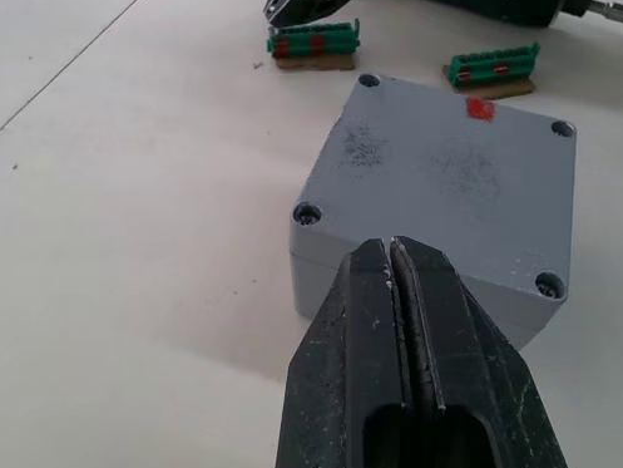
The surface at (x=384, y=173) or the surface at (x=5, y=83), farther from camera?
Of the surface at (x=384, y=173) and the surface at (x=5, y=83), the one with the larger depth is the surface at (x=5, y=83).
I'm trying to figure out if the surface at (x=522, y=78) or the surface at (x=361, y=228) is closer to the camera. Which?
Looking at the surface at (x=522, y=78) and the surface at (x=361, y=228), the camera sits closer to the surface at (x=361, y=228).
Depth reading at the surface at (x=14, y=147) in cm?
Relative to the camera, the surface at (x=14, y=147) sits at a depth of 20.5 cm.
whether the surface at (x=6, y=159) is farther from the viewer than the lid at (x=451, y=180)
Yes
Give the depth of the surface at (x=450, y=84) relative to the camera. In cm, please.
The surface at (x=450, y=84) lies at roughly 22.7 cm from the camera.
Distance between the surface at (x=5, y=83) and the lid at (x=451, y=180) please
In cm, please.
The surface at (x=5, y=83) and the lid at (x=451, y=180) are 20.8 cm apart.
